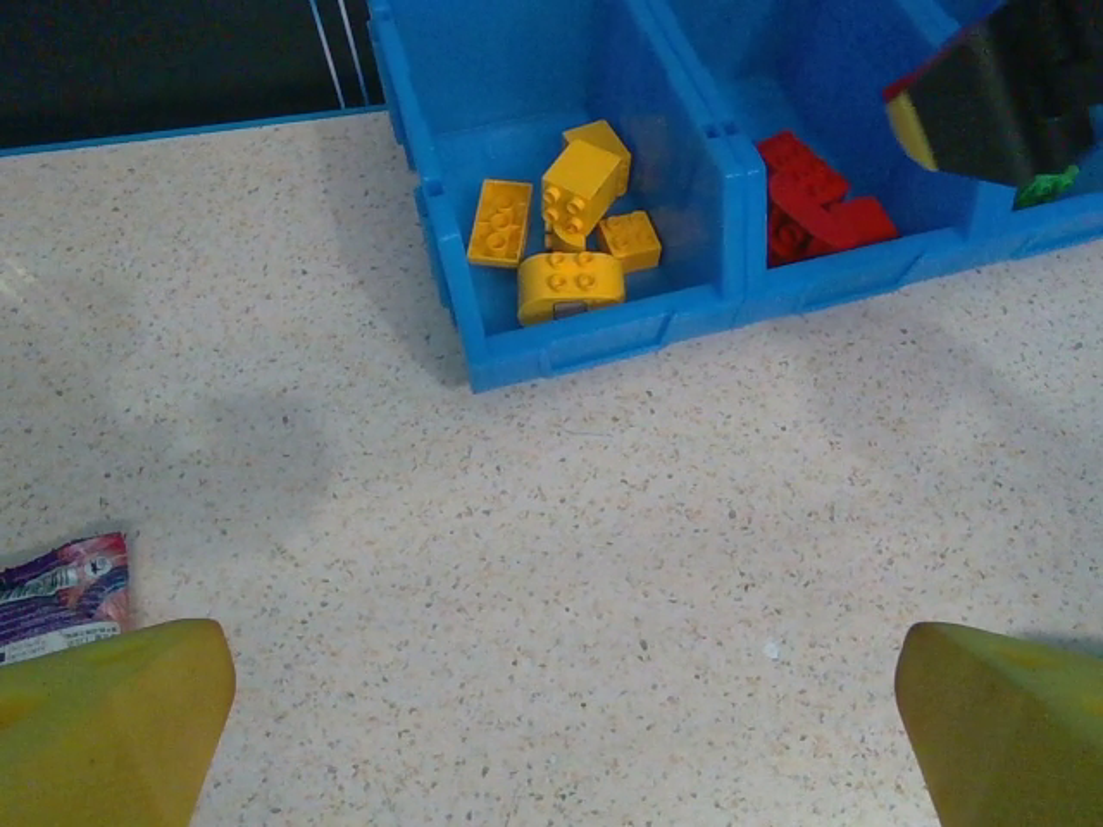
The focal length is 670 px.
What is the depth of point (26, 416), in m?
0.383
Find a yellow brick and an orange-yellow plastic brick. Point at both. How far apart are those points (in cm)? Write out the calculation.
Yellow brick: pixel (579, 181), depth ≈ 38.3 cm
Orange-yellow plastic brick: pixel (500, 233), depth ≈ 42.0 cm
Offset in the image plane ≈ 5.2 cm
Depth offset = 42.0 - 38.3 = 3.7 cm
Distance = √(offset in the image plane² + depth offset²) = √(5.2² + 3.7²) = 6.4 cm
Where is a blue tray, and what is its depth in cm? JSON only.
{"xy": [695, 78], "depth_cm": 35.2}
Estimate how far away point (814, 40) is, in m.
0.456
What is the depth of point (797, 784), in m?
0.307
